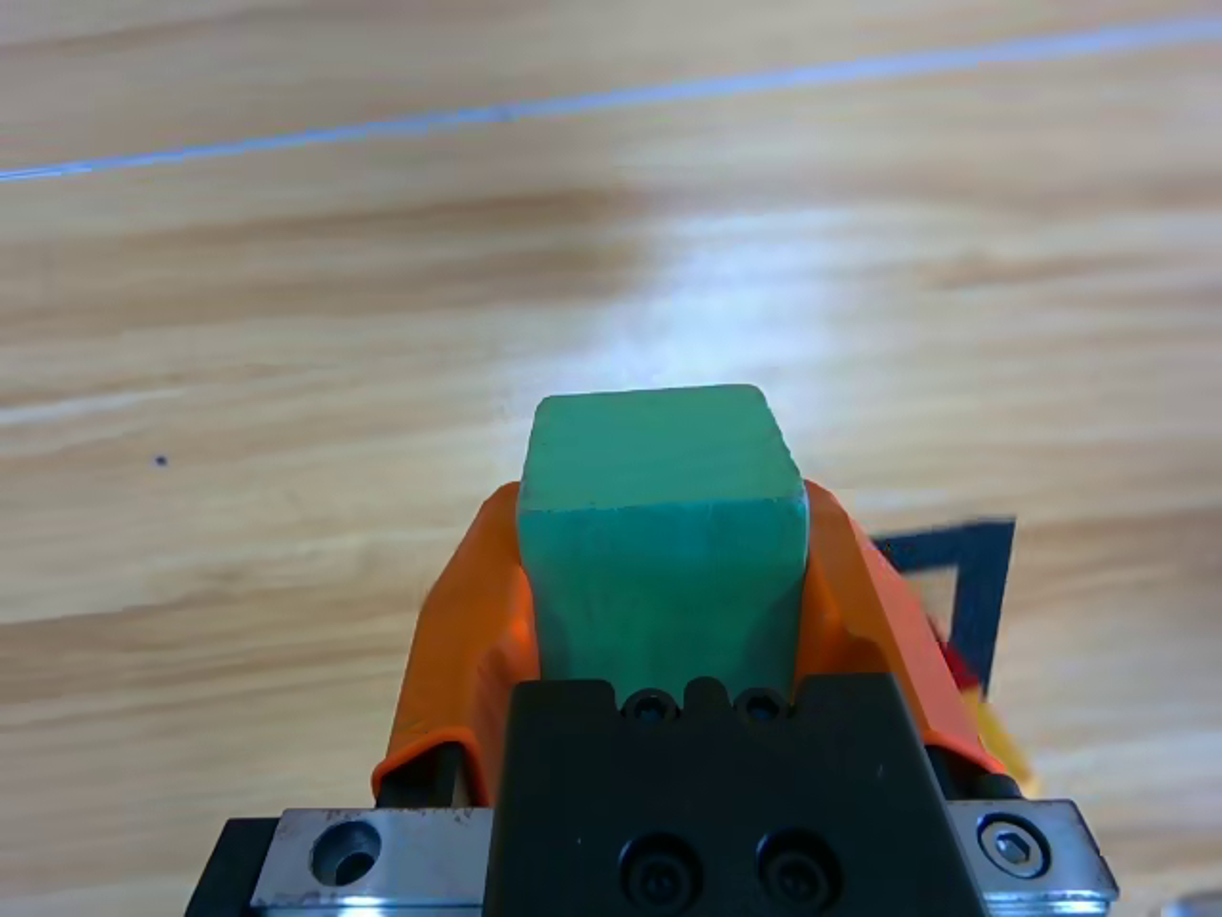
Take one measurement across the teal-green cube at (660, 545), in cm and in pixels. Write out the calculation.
True size: about 4.2 cm
Edges: (519, 550), (809, 540)
Apparent size = sqrt((809 - 519)^2 + (550 - 540)^2) = 290 px
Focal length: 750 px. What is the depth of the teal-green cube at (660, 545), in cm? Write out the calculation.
Distance from the camera = focal length * true size / apparent size = 750 * 4.2 / 290 = 10.9 cm
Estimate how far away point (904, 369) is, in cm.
24.7
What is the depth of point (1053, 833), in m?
0.07
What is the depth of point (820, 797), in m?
0.07
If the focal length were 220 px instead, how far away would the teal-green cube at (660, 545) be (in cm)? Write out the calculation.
Distance from the camera = focal length * true size / apparent size = 220 * 4.2 / 290 = 3.2 cm
